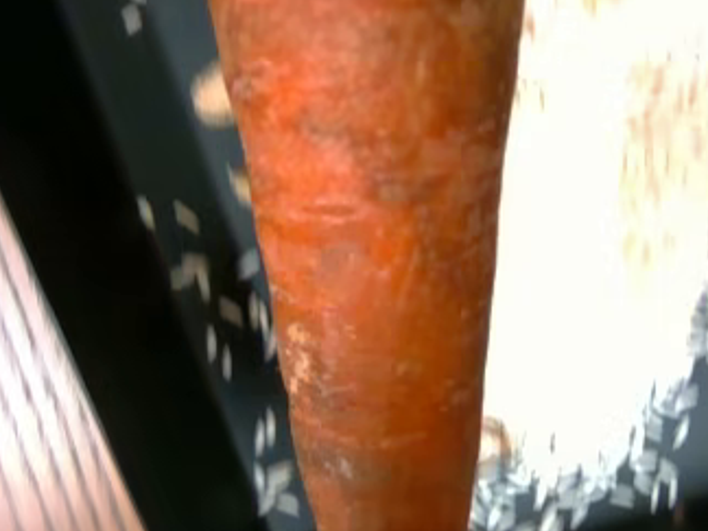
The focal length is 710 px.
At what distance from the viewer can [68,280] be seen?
0.492 feet

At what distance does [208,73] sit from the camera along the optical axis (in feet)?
0.56

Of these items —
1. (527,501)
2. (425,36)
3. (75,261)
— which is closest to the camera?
(425,36)

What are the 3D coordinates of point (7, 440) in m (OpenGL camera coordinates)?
(-0.092, -0.047, -0.191)

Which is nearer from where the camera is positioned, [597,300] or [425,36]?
[425,36]

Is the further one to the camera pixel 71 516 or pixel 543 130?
pixel 71 516

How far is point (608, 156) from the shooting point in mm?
163

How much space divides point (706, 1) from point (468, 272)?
0.13 m

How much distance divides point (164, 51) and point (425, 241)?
13.0 cm

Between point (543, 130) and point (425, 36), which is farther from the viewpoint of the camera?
point (543, 130)

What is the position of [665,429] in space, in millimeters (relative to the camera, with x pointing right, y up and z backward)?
(79, -41, -172)

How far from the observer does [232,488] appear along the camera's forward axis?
0.596ft

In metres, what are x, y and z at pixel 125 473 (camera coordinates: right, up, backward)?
(-0.047, -0.043, -0.146)

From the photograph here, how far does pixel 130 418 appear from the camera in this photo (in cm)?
15.6

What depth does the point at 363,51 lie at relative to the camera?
52 mm

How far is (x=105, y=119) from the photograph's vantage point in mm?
173

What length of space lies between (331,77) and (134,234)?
132 mm

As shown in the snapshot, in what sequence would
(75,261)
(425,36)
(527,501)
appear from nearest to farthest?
(425,36), (75,261), (527,501)

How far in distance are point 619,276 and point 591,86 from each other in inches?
1.76

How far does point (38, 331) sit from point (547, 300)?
0.13m

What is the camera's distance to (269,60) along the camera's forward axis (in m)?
0.05

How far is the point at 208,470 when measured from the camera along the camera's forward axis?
0.586ft
